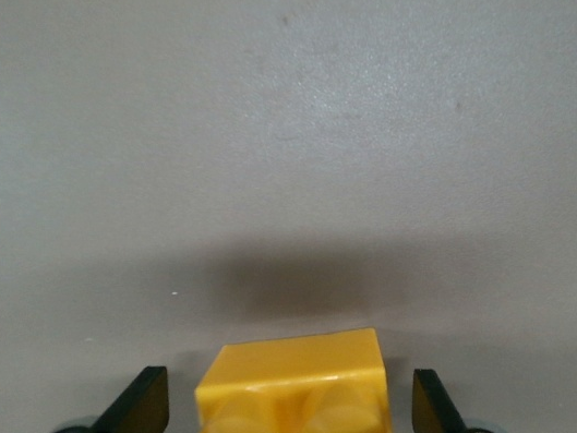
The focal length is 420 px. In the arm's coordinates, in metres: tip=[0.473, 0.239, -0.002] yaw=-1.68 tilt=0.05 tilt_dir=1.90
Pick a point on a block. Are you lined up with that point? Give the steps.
Block: at (293, 405)
Where the gripper would land: (292, 378)
Offset right in the picture ≈ 0.003 m
Offset up in the picture ≈ 0.006 m, ignoring height (the point only appears below the landing spot because of the viewpoint)
Picture right, in the arm's axes = (cos(yaw), sin(yaw)) = (cos(-1.68), sin(-1.68)) = (-0.109, -0.994)
Picture up, in the arm's axes = (-sin(yaw), cos(yaw)) = (0.994, -0.109)
Move = offset right * picture right + offset up * picture up = 0.003 * (-0.109, -0.994) + 0.006 * (0.994, -0.109) = (0.006, -0.004) m
Target = tip + move = (0.473, 0.239) + (0.006, -0.004) = (0.479, 0.235) m
Distance to move = sqrt(0.006^2 + (-0.004)^2) = 0.007 m
Lined up (within 0.02 m)? 0.007 < 0.02, so yes
